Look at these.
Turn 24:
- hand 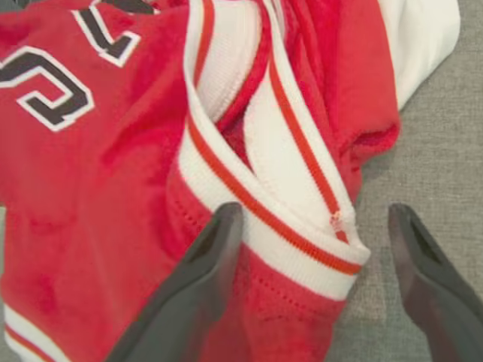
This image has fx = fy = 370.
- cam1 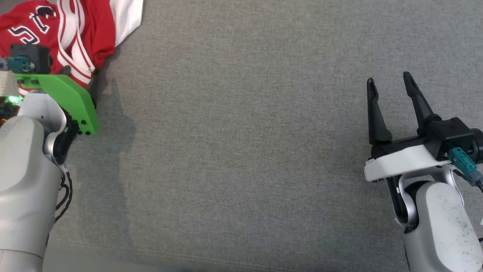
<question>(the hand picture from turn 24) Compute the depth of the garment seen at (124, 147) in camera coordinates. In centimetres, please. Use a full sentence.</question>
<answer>Measured from the camera, the garment seen at (124, 147) is 12.4 cm away.</answer>
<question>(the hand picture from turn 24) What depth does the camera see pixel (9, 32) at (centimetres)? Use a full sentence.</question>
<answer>The distance from the camera to pixel (9, 32) is 16.7 cm.</answer>
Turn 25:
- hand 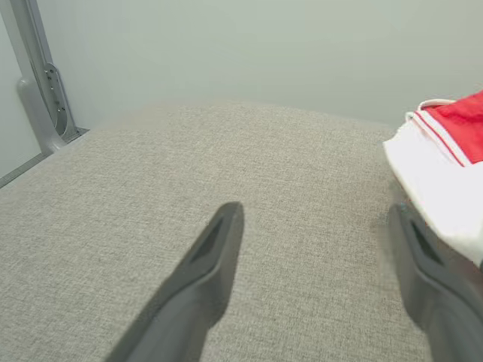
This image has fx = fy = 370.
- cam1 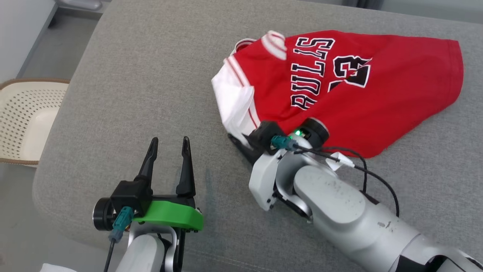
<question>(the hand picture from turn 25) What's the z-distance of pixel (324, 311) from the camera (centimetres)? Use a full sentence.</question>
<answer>Along the camera's viewing axis, pixel (324, 311) is 20.0 cm out.</answer>
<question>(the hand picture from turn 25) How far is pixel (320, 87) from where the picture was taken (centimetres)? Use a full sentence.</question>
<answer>The distance between the camera and pixel (320, 87) comes out to 71.3 cm.</answer>
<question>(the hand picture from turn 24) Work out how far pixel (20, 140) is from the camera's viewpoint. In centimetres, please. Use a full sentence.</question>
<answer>From the lens, pixel (20, 140) is about 15.0 cm away.</answer>
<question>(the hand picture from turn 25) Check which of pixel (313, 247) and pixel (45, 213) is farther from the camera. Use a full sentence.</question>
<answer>Looking at pixel (313, 247) and pixel (45, 213), the one further back is pixel (45, 213).</answer>
